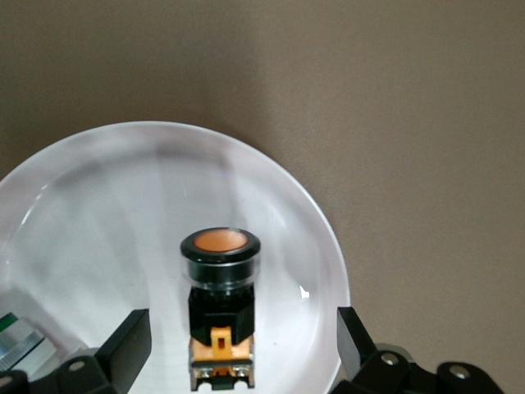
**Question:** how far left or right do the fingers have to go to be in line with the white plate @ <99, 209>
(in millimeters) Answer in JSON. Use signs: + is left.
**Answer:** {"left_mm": 72}

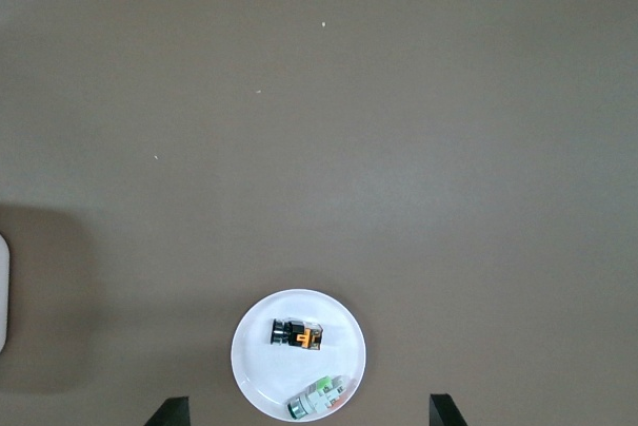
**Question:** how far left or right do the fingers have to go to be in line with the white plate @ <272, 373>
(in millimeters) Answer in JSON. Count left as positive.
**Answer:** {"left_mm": 75}

